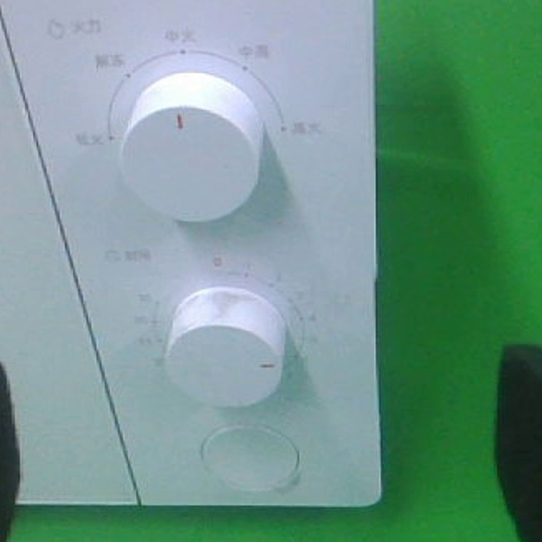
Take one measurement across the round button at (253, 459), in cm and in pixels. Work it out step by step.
Real size: about 3.6 cm
Edges: (202, 459), (300, 459)
Size in the image = 300 - 202 = 98 px
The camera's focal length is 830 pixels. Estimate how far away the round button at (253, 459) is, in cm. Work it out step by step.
Distance = focal length * real size / size in the image = 830 * 3.6 / 98 = 30.5 cm
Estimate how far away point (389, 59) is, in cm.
64.1
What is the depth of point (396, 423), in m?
0.362
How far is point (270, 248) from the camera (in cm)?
24.4
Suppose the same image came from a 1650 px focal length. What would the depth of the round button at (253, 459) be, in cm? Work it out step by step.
Distance = focal length * real size / size in the image = 1650 * 3.6 / 98 = 60.6 cm
